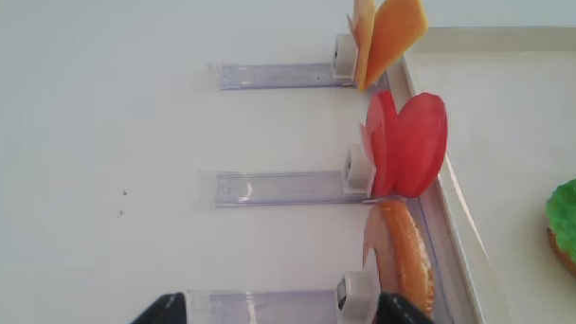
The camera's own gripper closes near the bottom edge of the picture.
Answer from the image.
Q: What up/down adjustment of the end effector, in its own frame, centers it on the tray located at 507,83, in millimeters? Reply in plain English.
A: In end-effector coordinates, the vertical delta from the gripper's pointing axis to the tray located at 507,83 is 12 mm up.
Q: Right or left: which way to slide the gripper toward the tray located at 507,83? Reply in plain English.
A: In the photo, the tray located at 507,83 is found to the right of the gripper.
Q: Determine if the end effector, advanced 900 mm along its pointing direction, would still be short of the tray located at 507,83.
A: No
